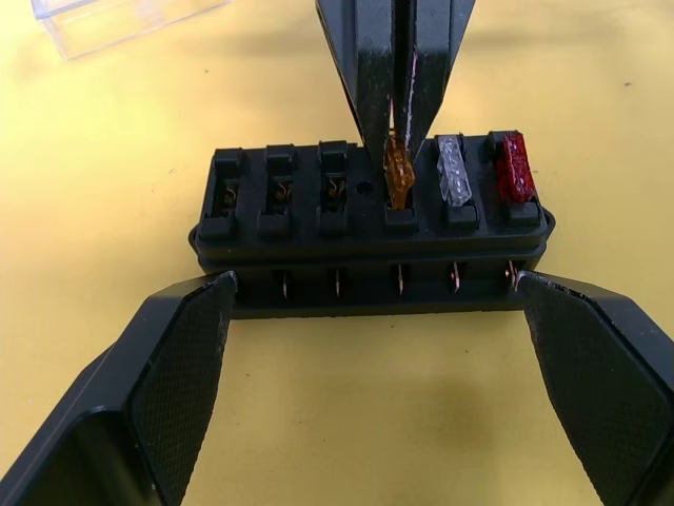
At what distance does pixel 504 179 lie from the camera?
106 mm

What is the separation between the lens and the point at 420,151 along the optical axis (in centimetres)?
11.6

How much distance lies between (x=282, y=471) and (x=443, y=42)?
107 mm

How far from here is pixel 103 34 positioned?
212 millimetres

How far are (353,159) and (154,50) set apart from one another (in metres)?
0.147

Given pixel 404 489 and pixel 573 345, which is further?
pixel 404 489

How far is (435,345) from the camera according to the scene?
0.380 ft

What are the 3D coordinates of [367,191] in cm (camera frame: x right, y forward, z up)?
(0.8, 11.4, 1.6)

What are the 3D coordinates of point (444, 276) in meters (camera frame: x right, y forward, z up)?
(0.029, 0.114, -0.007)

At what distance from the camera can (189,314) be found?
0.074 meters

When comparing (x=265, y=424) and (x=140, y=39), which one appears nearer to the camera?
(x=265, y=424)

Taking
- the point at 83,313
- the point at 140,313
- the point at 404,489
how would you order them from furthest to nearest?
1. the point at 83,313
2. the point at 404,489
3. the point at 140,313

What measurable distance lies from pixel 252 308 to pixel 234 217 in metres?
0.027

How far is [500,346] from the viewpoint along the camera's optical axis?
0.371 feet

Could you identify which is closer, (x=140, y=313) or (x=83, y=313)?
(x=140, y=313)

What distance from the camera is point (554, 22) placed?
0.179m

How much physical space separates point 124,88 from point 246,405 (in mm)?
159

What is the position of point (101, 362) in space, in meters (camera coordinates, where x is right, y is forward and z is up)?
(-0.037, 0.063, -0.017)

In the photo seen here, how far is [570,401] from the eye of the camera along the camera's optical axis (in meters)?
0.078

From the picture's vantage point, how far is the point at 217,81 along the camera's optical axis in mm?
185

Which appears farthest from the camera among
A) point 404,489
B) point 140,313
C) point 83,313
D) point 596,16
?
point 596,16

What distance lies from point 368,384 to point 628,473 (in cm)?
6.1

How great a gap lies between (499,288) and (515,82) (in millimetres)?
94
